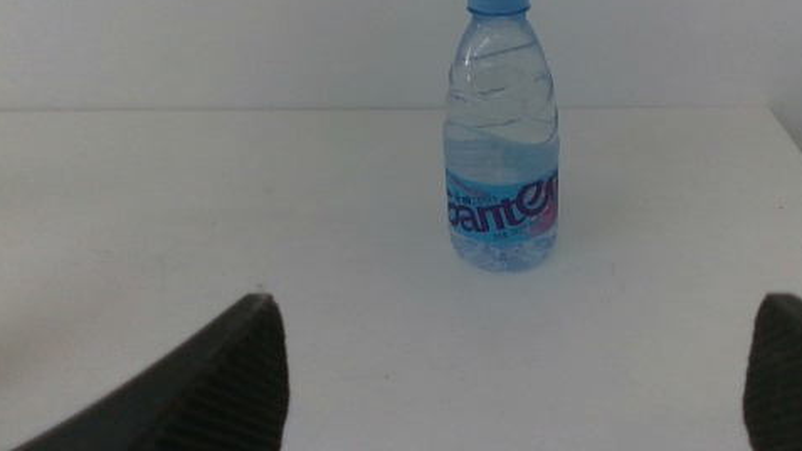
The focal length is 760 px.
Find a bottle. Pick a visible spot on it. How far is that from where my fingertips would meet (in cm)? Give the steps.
Where the fingertips would meet: at (513, 356), depth ~ 11.9 cm
Bottle: at (501, 120), depth ~ 40.2 cm
Ahead = object depth - fingertip depth = 40.2 - 11.9 = 28.3 cm
Right of the fingertips ~ 1.1 cm
Down from the fingertips ~ -4.9 cm
Straight-line distance = sqrt(ahead**2 + right**2 + down**2) = sqrt(28.3**2 + 1.1**2 + (-4.9)**2) = 28.7 cm
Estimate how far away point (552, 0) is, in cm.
60.8
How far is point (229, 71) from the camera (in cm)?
65.1
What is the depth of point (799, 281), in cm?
43.3
